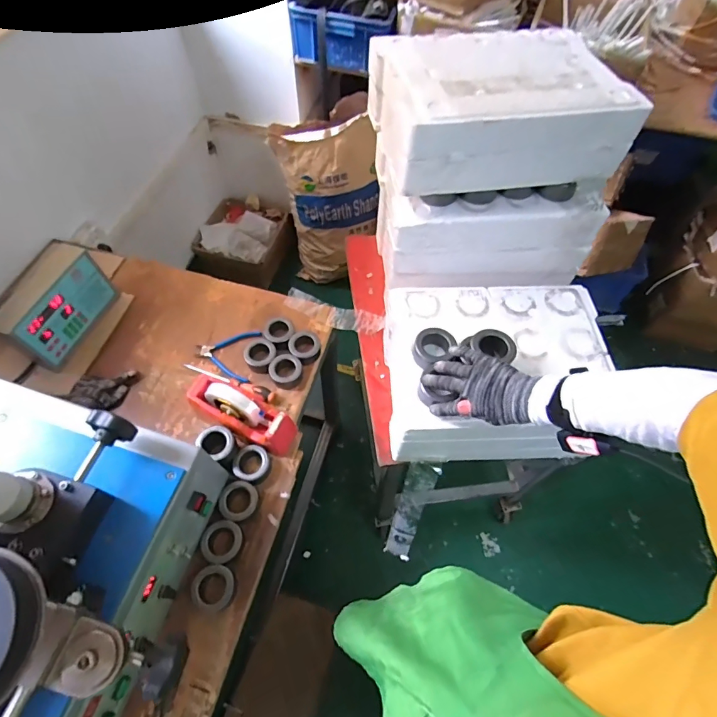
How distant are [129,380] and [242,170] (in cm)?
120.0

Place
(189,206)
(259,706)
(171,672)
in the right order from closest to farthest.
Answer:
(171,672)
(259,706)
(189,206)

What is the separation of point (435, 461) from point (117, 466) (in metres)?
0.515

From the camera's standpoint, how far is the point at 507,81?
630mm

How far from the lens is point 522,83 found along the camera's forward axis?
630 mm

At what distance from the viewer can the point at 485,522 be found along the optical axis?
4.443 ft

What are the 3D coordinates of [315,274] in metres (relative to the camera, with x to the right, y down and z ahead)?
(-0.184, -0.358, 1.788)

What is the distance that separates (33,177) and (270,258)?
2.744ft

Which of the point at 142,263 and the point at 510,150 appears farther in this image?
the point at 142,263

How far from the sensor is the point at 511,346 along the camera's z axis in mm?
643

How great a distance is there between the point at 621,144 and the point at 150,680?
0.951 meters

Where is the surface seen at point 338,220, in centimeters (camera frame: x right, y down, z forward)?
(-7.5, -52.0, 158.0)

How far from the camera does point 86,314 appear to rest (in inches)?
36.02

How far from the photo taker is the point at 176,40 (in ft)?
4.410

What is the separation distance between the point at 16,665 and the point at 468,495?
1052mm

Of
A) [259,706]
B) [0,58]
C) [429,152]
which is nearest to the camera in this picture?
[429,152]

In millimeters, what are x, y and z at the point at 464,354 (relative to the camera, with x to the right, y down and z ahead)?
(153, -6, 602)

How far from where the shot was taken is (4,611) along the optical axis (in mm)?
339

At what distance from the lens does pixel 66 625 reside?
0.426 m

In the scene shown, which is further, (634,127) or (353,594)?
(353,594)

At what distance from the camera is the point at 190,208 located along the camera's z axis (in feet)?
5.407

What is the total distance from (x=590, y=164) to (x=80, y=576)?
958mm

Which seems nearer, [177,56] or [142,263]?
[142,263]
